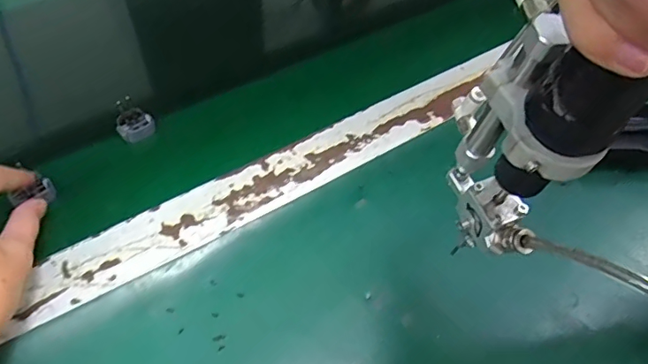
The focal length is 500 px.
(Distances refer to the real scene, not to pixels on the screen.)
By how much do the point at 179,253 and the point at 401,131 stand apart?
8.04 inches

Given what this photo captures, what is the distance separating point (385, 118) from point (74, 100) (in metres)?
0.89

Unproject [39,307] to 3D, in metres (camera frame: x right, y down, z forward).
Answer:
(-0.178, 0.079, 0.316)

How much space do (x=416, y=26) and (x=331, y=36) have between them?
493 mm

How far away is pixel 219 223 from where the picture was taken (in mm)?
358

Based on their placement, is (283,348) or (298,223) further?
(298,223)

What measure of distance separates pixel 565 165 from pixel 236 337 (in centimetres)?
21.9

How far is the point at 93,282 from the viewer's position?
1.075 feet

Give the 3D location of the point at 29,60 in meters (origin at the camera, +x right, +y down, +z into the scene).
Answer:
(-0.611, -0.253, 1.042)

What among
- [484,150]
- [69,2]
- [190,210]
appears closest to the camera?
[484,150]

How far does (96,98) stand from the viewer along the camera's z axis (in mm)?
1075

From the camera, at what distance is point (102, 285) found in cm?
32.6

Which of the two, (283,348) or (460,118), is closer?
(460,118)

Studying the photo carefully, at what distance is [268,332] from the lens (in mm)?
316

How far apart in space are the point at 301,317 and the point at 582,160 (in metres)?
0.21

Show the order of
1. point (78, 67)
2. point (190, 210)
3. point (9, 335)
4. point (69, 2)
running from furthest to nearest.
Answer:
1. point (78, 67)
2. point (69, 2)
3. point (190, 210)
4. point (9, 335)

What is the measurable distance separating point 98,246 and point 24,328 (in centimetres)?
6.4

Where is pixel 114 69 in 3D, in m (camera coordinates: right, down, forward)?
(-0.428, -0.231, 1.023)

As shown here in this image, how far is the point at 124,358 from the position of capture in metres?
0.30

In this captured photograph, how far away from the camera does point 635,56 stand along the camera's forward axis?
12.7cm

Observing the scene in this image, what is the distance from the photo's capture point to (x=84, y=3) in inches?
36.72

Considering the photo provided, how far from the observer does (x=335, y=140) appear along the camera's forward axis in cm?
41.2
